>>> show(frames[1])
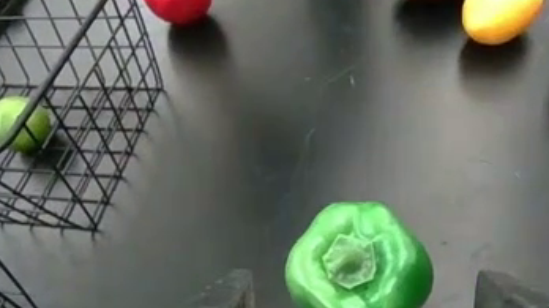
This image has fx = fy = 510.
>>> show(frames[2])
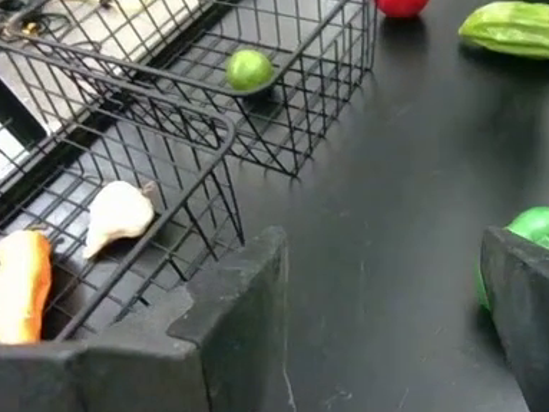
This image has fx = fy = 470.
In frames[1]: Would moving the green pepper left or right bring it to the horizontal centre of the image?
left

